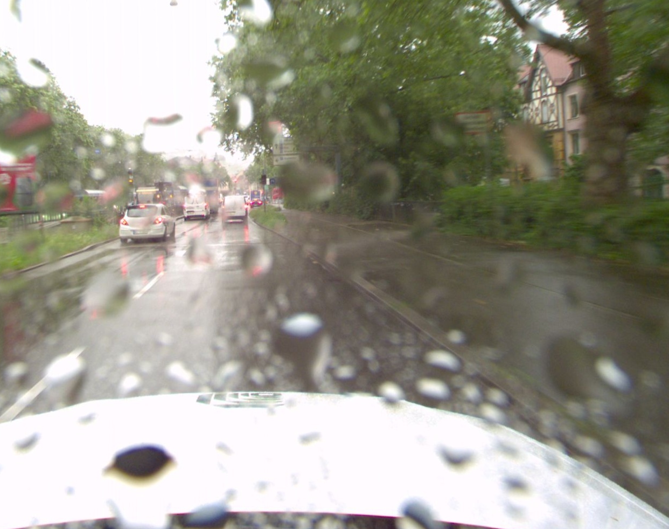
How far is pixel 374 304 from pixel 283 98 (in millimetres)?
17402

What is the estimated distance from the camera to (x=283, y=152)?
116 feet

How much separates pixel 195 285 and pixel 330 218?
22.1 metres

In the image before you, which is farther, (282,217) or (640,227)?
(282,217)

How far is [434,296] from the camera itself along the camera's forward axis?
7787 millimetres

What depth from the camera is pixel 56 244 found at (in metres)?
14.2

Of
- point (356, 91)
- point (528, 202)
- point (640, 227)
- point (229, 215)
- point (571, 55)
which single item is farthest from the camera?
point (229, 215)

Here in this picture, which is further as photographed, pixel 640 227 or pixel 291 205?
pixel 291 205

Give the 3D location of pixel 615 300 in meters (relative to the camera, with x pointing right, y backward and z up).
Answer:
(3.29, -7.26, -0.36)

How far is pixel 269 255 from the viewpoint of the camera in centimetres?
3594

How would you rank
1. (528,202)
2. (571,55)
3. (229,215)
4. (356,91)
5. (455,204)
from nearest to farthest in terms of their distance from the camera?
(571,55)
(528,202)
(455,204)
(356,91)
(229,215)

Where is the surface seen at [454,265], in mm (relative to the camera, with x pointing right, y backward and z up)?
(2159, -10615, 36)

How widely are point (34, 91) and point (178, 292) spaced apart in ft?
162

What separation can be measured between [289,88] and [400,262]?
14814mm

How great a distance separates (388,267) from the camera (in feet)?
35.3

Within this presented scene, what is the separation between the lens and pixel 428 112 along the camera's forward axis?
24610 millimetres

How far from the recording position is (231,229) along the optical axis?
110 ft

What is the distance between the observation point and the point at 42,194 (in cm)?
1455

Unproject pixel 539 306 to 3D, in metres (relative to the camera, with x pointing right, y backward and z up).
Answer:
(2.36, -6.99, -0.44)

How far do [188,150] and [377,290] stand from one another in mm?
50530

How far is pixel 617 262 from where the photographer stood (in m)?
10.2

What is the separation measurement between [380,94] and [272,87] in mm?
5084

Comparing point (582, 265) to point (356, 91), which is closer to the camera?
point (582, 265)
